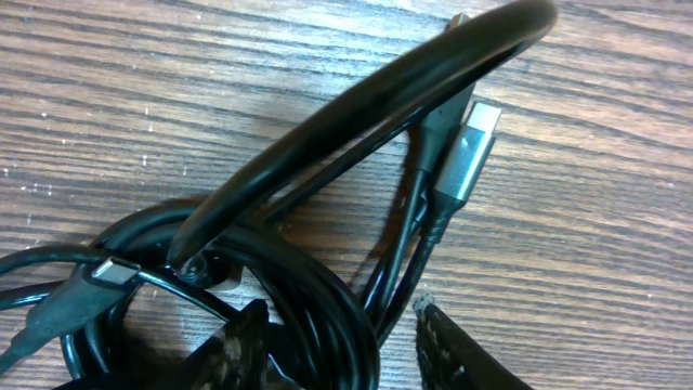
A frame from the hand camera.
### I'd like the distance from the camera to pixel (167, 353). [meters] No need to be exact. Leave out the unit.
0.12

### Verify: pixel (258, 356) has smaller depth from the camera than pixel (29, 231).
Yes.

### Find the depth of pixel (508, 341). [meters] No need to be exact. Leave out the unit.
0.13

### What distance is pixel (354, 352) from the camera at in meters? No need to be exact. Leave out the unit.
0.10

